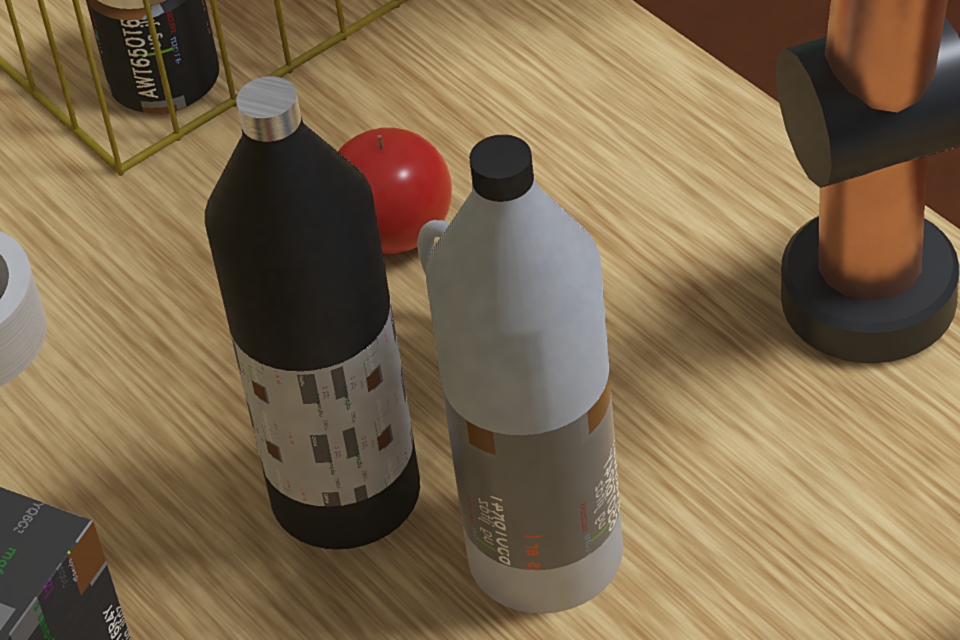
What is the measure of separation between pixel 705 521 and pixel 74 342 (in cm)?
41.4

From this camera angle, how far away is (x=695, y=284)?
5.294 feet

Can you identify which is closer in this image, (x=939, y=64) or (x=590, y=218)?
(x=939, y=64)

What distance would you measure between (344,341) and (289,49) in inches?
18.15

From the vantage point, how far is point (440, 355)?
134.0 centimetres

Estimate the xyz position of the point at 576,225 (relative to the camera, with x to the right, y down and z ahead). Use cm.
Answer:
(4.8, -4.7, 130.7)

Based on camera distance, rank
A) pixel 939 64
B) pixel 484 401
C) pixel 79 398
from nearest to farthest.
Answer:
pixel 484 401 < pixel 939 64 < pixel 79 398

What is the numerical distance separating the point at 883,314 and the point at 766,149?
19.0 centimetres

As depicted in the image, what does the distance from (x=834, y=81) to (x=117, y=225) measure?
0.51 m

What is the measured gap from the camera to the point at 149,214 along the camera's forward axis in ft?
5.57

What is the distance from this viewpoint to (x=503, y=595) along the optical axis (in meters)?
1.46

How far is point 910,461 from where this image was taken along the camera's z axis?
1507 mm

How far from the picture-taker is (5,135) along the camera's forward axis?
69.23 inches

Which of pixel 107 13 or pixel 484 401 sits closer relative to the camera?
pixel 484 401

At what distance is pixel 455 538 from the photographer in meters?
1.50

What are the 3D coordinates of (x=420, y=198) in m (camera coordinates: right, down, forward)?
(-0.036, -0.074, 1.607)

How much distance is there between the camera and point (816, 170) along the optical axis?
146.4 centimetres

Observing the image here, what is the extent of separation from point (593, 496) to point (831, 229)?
0.774ft

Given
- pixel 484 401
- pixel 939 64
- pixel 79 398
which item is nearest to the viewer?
pixel 484 401

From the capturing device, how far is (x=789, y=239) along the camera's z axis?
64.26 inches

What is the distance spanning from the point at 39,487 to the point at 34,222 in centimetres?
22.2

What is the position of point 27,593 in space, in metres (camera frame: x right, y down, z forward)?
(-0.221, 0.134, 1.286)
